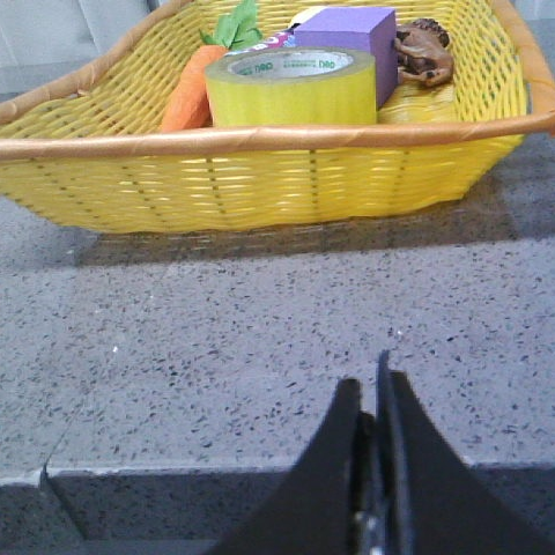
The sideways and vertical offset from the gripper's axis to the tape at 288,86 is 4.7cm left and 5.2cm up.
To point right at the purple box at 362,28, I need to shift 0.6cm left and 8.5cm up.
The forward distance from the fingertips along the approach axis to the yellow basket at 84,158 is 16.3cm.
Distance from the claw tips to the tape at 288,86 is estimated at 25.3cm.
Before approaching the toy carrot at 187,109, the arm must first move 13.3cm left and 3.0cm up.
